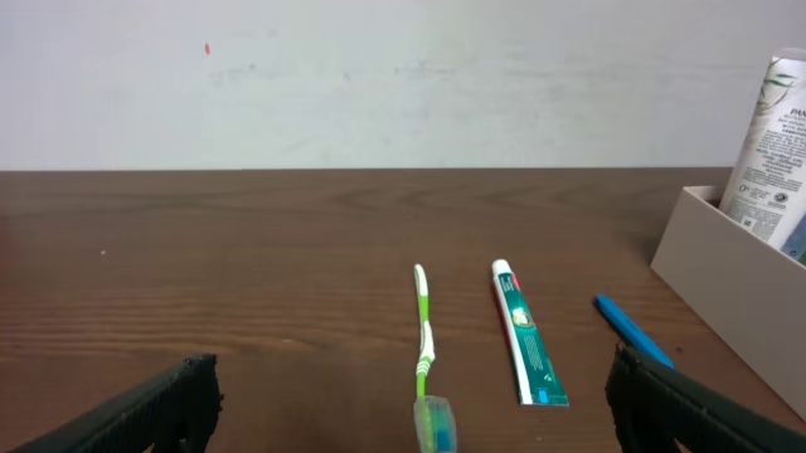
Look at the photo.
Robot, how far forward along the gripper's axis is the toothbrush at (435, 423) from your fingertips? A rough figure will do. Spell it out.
Ten centimetres.
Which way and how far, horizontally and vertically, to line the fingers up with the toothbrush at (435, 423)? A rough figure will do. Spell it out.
Two centimetres to the right, fifteen centimetres down.
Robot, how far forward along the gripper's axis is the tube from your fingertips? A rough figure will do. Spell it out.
Twenty-three centimetres.
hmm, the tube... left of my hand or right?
Right.
